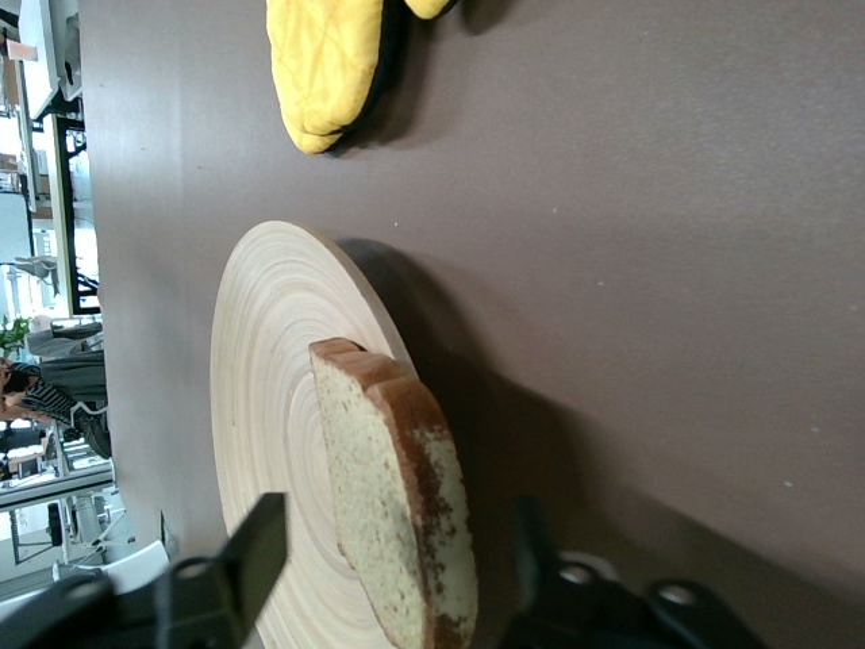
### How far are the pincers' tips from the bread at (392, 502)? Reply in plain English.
The bread at (392, 502) lies roughly 0.6 cm from the fingertips.

